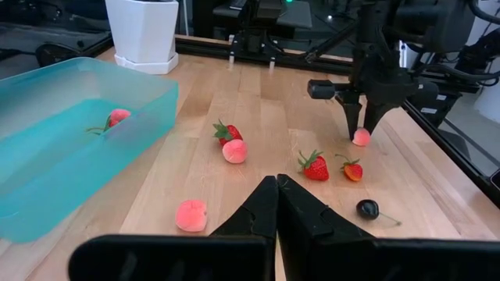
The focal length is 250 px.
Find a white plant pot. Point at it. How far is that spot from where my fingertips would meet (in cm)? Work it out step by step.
Where the fingertips would meet: pixel (275, 187), depth ≈ 11.0 cm
White plant pot: pixel (143, 20), depth ≈ 46.1 cm
Ahead = object depth − fingertip depth = 46.1 − 11.0 = 35.1 cm
Right of the fingertips ≈ -21.0 cm
Down from the fingertips ≈ -24.4 cm
Distance = √(ahead² + right² + down²) = √(35.1² + (-21.0)² + (-24.4)²) = 47.6 cm
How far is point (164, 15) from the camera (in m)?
0.479
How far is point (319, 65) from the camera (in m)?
0.686
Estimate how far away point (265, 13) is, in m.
0.591
